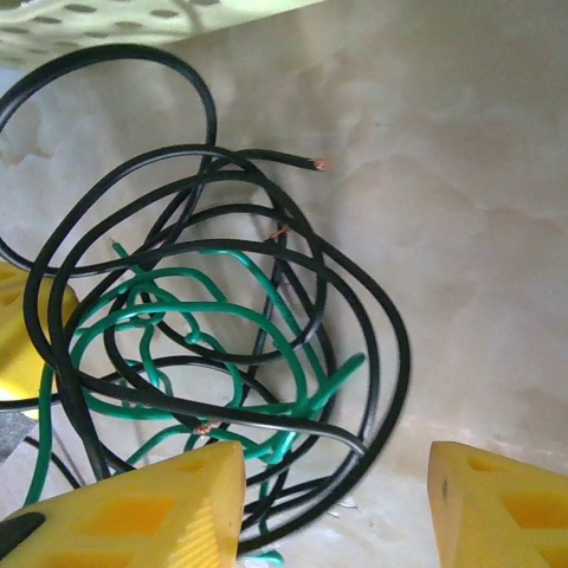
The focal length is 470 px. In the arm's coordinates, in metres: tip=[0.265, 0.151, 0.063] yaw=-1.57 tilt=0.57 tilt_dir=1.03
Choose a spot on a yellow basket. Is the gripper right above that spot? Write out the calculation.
Yellow basket: pixel (14, 34)
Going straight down, the gripper lands at: (422, 380)
Offset right in the image ≈ -0.115 m
Offset up in the image ≈ 0.104 m
Image right, in the arm's axes = (cos(yaw), sin(yaw)) = (cos(-1.57), sin(-1.57)) = (0.001, -1.000)
Image up, in the arm's axes = (-sin(yaw), cos(yaw)) = (1.000, 0.001)
Move = offset right × image right + offset up × image up = -0.115 × (0.001, -1.000) + 0.104 × (1.000, 0.001) = (0.104, 0.115) m
New position = tip + move = (0.265, 0.151) + (0.104, 0.115) = (0.369, 0.266) m
Length of the move = √(0.104² + 0.115²) = 0.155 m
Lined up (within 0.02 m)? 0.155 ≥ 0.02, so no
